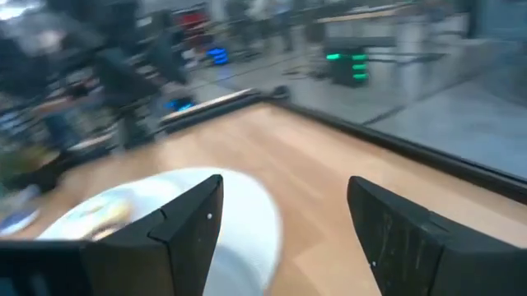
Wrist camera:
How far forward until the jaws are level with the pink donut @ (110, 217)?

Roughly 21.0 cm.

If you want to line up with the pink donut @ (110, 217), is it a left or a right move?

The pink donut @ (110, 217)? left.

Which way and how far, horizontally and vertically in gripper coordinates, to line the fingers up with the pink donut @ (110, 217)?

The gripper should go 22.0 cm to the left and 16.4 cm down.

